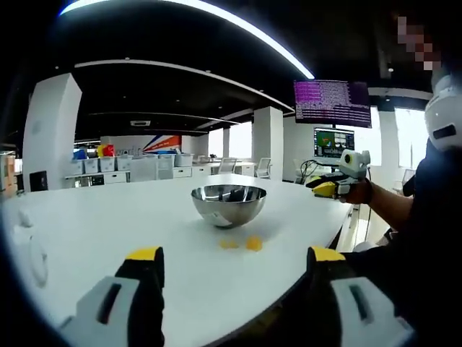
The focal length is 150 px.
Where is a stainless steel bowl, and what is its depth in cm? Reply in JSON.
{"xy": [225, 205], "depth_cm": 30.9}
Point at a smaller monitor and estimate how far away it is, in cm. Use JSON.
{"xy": [330, 140], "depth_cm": 94.7}
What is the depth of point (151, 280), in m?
0.062
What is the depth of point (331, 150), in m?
0.951
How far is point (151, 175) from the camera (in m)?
1.454
